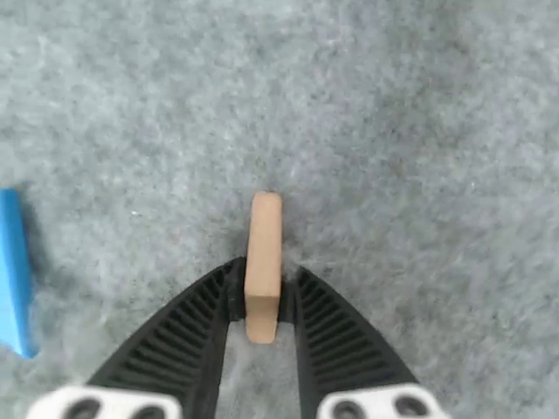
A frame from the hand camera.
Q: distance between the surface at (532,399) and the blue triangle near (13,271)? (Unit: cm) 17.6 cm
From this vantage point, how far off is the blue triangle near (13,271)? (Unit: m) 0.111 m
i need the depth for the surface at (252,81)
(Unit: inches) 4.7 in
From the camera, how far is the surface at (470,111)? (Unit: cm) 12.8 cm
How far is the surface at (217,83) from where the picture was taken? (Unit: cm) 11.9 cm
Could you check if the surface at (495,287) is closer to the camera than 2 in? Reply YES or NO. NO
